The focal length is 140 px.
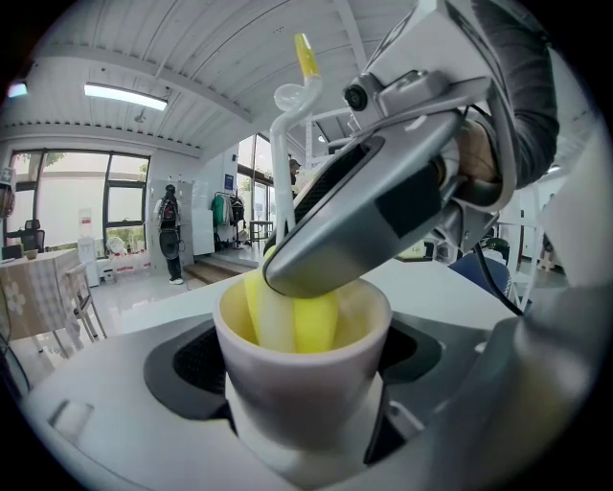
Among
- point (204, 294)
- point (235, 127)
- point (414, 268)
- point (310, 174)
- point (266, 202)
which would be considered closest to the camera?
point (204, 294)

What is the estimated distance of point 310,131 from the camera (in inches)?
41.00

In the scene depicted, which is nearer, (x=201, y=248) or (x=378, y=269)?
(x=378, y=269)

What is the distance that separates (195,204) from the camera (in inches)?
113.57

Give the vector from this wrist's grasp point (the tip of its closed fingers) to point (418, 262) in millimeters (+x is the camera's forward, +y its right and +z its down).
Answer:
(353, 433, 19)

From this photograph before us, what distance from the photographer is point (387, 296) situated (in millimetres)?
235

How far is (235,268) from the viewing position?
7.403ft

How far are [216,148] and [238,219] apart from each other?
1.879m

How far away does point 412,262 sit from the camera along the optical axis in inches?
18.55

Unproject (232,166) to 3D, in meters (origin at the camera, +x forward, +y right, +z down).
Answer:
(3.800, -2.127, -2.331)

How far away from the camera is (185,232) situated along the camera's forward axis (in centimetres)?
256.9

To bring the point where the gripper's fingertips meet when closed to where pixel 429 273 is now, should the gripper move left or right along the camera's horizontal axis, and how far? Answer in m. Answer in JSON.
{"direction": "right", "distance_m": 0.362}

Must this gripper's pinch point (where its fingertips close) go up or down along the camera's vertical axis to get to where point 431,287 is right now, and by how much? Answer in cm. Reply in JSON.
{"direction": "down", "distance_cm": 4.4}

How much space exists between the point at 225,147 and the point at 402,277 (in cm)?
360.0

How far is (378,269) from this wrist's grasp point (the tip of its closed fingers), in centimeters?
36.3

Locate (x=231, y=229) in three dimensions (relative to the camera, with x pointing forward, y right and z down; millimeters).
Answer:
(3729, -1970, -381)

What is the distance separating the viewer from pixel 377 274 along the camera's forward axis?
35.5cm

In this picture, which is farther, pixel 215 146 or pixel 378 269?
pixel 215 146

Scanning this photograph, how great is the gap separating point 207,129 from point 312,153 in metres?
2.775

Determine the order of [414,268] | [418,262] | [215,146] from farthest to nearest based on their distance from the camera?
[215,146] > [418,262] > [414,268]

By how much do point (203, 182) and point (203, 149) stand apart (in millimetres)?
853

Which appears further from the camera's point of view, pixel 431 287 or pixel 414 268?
pixel 414 268

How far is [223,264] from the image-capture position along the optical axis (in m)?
2.522

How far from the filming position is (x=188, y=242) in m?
2.630

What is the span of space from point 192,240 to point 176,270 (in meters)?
1.040

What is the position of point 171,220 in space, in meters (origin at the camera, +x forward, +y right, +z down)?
(1.786, -2.050, -0.367)

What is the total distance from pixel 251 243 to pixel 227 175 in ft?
7.060
